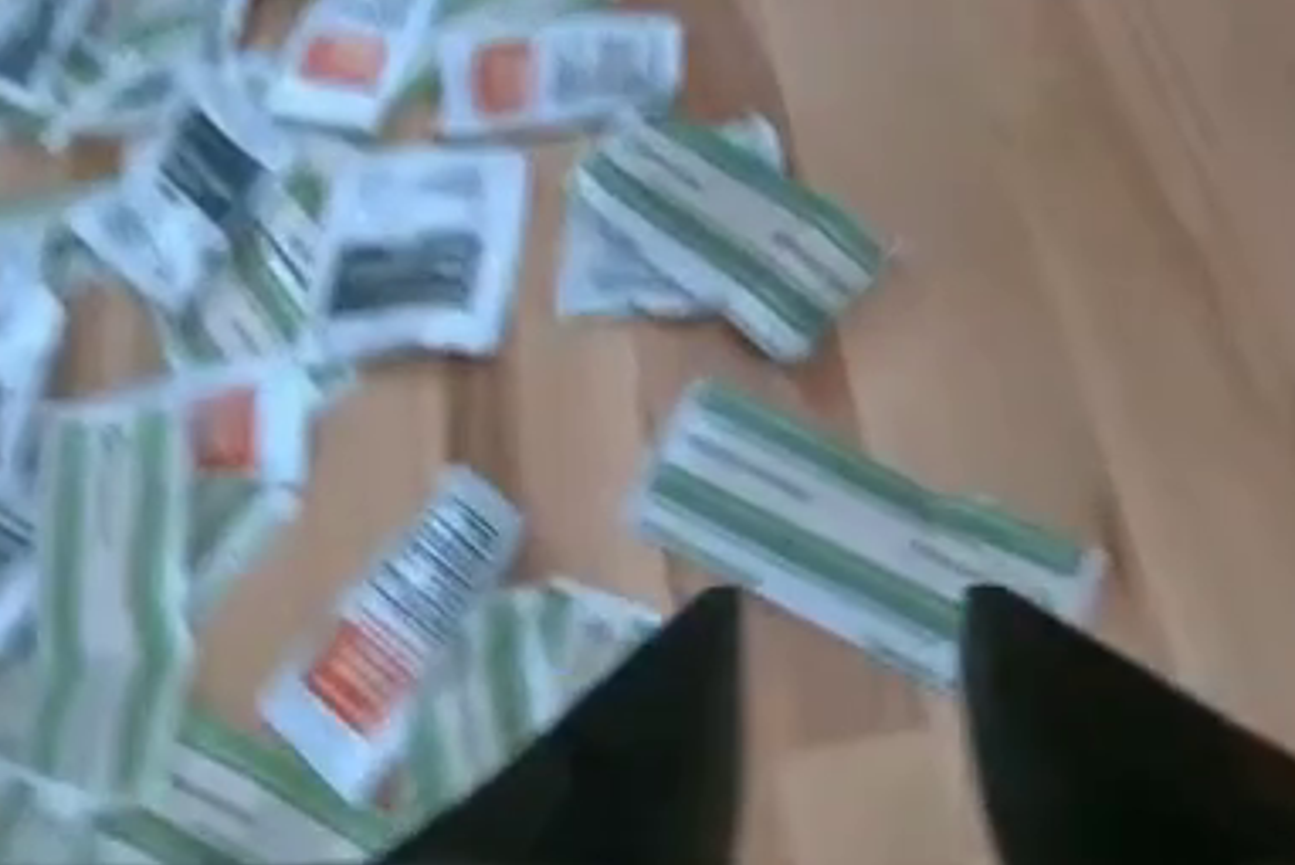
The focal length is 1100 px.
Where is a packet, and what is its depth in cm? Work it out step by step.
Pixel: (340, 693)
Endpoints: (305, 758), (509, 504)
Size in the image = √((509 − 305)² + (758 − 504)²) = 326 px
Physical size ≈ 6.4 cm
Depth = focal length × physical size ÷ size in the image = 1100 × 6.4 ÷ 326 = 21.6 cm
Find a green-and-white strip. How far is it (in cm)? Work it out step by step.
Pixel: (866, 551)
Endpoints: (831, 629), (897, 477)
Size in the image = √((897 − 831)² + (629 − 477)²) = 166 px
Physical size ≈ 3.3 cm
Depth = focal length × physical size ÷ size in the image = 1100 × 3.3 ÷ 166 = 21.9 cm
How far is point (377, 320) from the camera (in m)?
0.251
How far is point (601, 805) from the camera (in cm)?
6.3
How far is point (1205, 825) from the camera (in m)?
0.060
